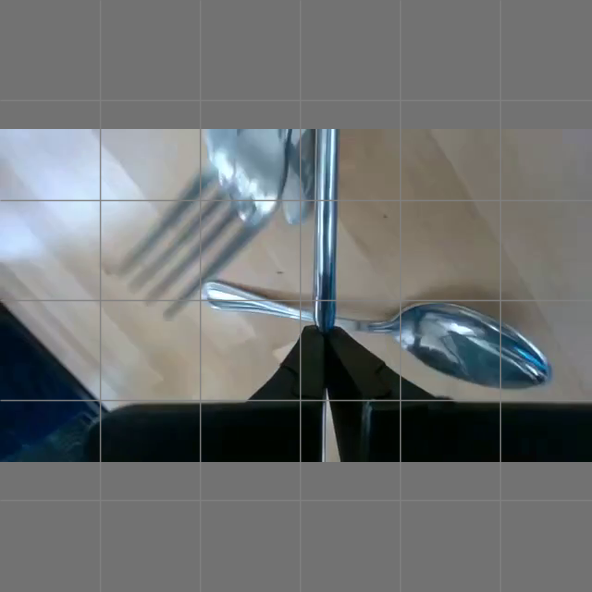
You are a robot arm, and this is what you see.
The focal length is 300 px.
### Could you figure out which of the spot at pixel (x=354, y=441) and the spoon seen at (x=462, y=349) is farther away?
spoon seen at (x=462, y=349)

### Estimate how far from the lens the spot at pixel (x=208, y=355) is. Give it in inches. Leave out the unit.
9.4

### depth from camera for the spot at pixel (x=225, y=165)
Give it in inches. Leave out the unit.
5.9

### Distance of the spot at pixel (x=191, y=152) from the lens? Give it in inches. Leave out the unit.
6.2

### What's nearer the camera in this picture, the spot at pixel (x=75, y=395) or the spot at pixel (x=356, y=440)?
spot at pixel (x=356, y=440)

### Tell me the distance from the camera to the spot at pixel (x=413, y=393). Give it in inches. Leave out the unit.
2.4

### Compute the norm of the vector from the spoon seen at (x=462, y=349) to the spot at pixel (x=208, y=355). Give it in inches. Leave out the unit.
7.1

